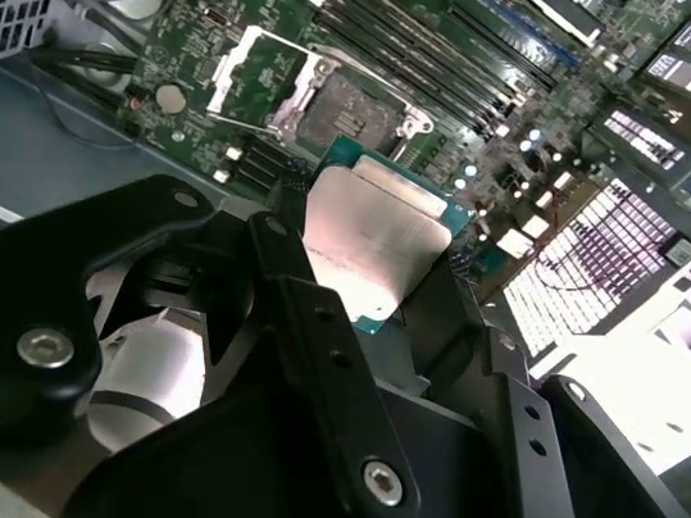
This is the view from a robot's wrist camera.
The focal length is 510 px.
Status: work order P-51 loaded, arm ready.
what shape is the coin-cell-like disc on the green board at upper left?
Round, like a coin
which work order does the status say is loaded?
Work order P-51 is loaded.
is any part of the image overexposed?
Yes, the area at the lower right is blown out to white.
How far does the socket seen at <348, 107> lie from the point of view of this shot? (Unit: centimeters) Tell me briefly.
Approximately 35.3 cm.
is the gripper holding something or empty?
It's holding a silver-topped chip between its fingers.
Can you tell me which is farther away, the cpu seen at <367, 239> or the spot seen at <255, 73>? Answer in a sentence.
It's the spot seen at <255, 73>.
